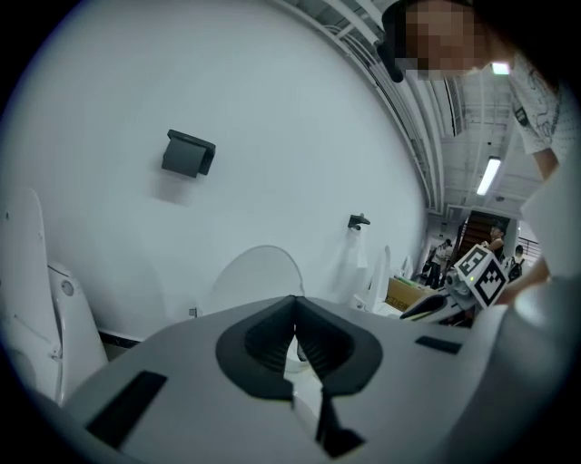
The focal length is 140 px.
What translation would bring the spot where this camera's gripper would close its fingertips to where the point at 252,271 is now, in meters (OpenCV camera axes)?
(-0.122, 0.063, 0.271)

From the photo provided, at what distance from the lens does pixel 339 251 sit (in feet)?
3.303

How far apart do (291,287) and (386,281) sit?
1118 mm

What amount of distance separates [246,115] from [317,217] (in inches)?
25.57

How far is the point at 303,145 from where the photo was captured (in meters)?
0.672

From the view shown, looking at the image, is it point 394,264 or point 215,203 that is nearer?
point 215,203

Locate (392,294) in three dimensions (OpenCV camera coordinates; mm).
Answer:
(1135, 713, 1270)

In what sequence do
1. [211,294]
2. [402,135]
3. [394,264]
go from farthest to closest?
[394,264] > [402,135] > [211,294]

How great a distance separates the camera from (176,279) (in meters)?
0.468

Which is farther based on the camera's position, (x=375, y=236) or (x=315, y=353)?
(x=375, y=236)

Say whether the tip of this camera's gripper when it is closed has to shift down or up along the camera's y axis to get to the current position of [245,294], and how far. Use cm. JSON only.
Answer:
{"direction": "down", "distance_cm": 13.3}

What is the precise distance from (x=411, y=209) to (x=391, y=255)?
1.073 m

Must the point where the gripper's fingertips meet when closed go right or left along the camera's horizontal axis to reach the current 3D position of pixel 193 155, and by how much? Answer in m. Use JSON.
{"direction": "left", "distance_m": 0.331}

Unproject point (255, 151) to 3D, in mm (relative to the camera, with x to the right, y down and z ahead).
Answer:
(-165, -358, 554)

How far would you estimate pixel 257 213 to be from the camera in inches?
24.23

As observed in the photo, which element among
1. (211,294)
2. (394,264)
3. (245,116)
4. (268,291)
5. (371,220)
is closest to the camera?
(211,294)

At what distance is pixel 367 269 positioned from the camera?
4.402 ft

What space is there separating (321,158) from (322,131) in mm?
174

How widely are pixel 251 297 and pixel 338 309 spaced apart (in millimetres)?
362

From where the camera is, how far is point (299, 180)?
27.61 inches

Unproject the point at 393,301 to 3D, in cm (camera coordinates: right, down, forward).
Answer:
(112.9, 78.4, 122.8)

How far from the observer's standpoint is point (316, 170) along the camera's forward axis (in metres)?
0.748

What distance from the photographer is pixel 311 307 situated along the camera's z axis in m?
0.089

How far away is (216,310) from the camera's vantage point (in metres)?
0.315

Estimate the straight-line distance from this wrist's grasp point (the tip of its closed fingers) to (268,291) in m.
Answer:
0.340

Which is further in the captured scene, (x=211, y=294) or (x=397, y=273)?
(x=397, y=273)

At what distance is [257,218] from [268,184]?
0.557 ft
